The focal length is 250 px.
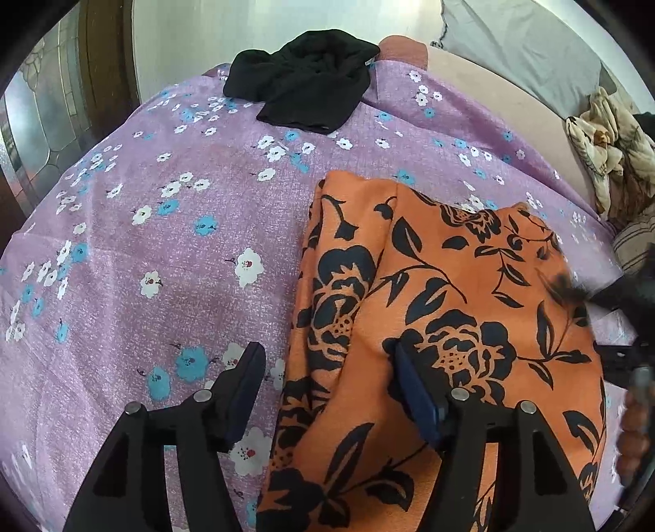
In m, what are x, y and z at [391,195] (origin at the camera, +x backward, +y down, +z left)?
(-0.150, -0.054, -0.041)

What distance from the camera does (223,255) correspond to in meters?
0.17

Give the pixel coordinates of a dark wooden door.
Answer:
(44, 102)

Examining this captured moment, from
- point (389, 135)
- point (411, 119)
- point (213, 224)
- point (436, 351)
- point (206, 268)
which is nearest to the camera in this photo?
point (436, 351)

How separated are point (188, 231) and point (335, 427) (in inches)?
7.04

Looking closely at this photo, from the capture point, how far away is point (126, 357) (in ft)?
0.38

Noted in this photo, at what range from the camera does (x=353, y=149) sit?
11.60 inches

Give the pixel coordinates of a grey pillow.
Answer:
(511, 37)

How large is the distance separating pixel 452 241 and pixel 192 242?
0.19 m

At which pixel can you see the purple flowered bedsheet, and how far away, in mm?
[163,228], 179 mm

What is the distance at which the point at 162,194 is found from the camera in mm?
205

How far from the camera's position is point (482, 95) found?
0.34 meters

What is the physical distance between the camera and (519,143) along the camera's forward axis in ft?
1.16

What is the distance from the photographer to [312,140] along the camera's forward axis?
0.29 metres

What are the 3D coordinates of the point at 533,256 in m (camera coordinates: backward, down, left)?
(-0.154, -0.020, -0.169)

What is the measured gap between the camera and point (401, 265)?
0.13 meters

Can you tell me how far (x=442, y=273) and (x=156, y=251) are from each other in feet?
0.67

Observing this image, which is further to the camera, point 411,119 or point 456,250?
point 411,119

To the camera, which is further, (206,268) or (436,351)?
(206,268)

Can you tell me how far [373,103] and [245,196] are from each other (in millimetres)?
361

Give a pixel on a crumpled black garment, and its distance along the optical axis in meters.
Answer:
(303, 82), 0.303 meters
